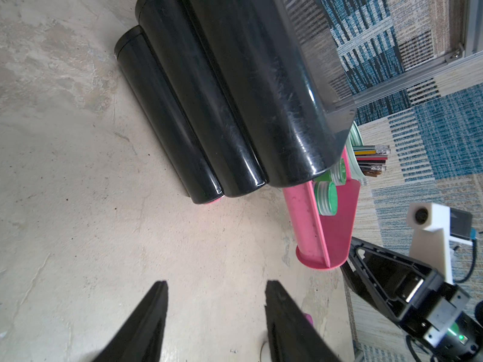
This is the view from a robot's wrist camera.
How far does the TCP still need to travel forward to reach the level of the green-lidded jar seen at x=325, y=189? Roughly 12.1 cm ahead of the tips.
Where does the green-lidded jar seen at x=325, y=189 sit laterally compared with the fingertips? 11.1 cm right, more or less.
